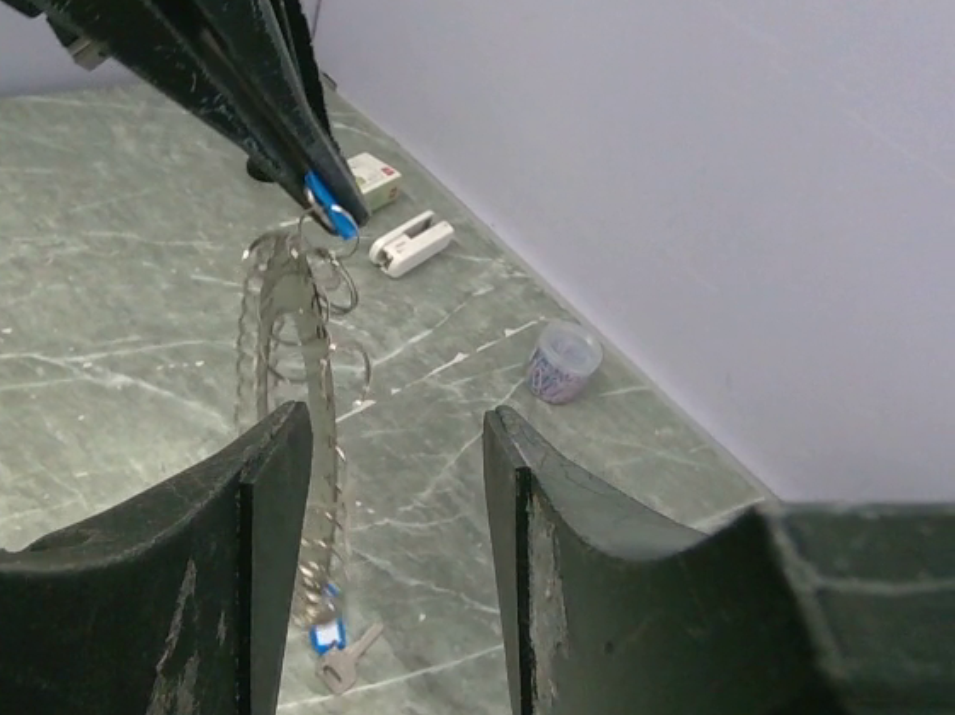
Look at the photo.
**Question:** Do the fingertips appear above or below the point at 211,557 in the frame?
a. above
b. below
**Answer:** a

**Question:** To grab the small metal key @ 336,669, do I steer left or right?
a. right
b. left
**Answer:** b

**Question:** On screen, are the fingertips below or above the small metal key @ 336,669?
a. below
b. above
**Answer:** b

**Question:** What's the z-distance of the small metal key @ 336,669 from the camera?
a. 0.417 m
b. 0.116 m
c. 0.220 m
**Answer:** a

